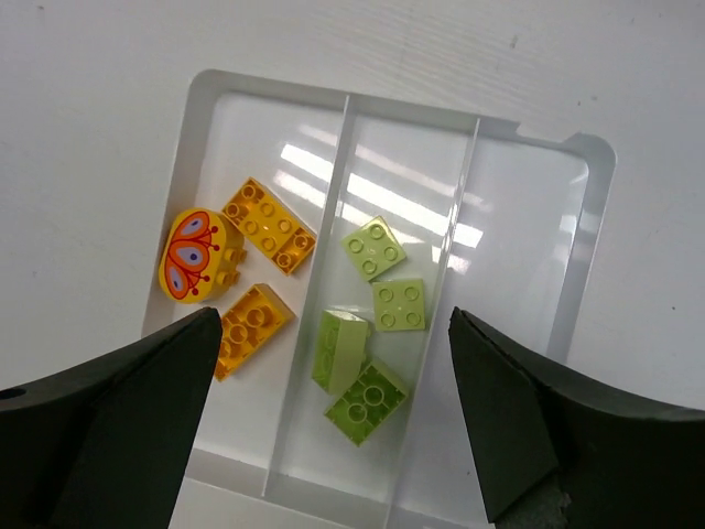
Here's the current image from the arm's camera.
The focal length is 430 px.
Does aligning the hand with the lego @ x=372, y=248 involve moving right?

yes

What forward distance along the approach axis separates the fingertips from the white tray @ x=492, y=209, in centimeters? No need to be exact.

Around 13 centimeters forward.

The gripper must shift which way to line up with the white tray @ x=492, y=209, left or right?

I'm going with right.

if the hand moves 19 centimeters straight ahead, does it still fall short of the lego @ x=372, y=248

no

